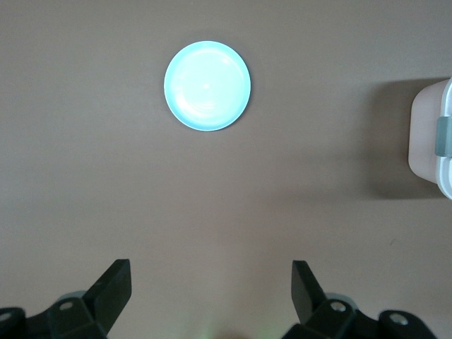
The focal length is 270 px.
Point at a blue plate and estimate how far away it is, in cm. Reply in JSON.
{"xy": [207, 85], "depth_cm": 59.1}
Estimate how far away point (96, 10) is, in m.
0.585
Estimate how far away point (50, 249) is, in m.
0.686
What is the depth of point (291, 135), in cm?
60.2
